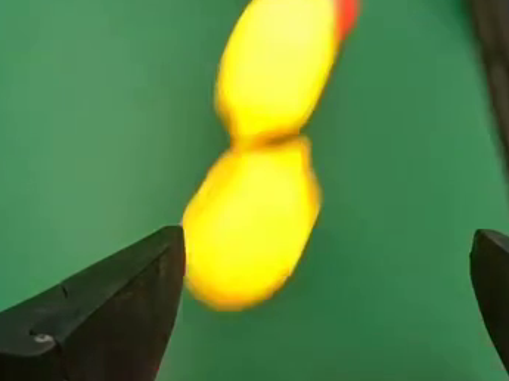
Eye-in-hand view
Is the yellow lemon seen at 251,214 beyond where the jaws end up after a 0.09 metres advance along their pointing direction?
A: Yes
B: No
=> B
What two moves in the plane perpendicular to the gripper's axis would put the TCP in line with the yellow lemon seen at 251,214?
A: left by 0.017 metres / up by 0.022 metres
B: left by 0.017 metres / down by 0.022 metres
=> B
